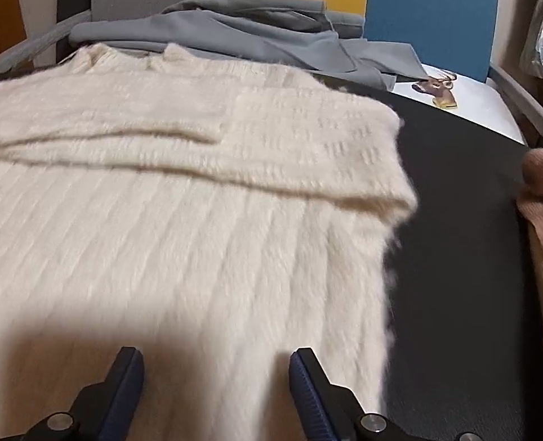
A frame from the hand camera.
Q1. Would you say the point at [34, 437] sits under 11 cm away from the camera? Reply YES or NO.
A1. YES

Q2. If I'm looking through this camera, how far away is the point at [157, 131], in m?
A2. 0.219 m

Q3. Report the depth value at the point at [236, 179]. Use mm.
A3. 207 mm

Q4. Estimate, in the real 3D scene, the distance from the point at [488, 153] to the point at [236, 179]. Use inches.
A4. 12.6 in

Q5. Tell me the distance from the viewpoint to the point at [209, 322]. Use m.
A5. 0.146 m

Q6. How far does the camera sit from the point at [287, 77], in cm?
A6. 31.2 cm

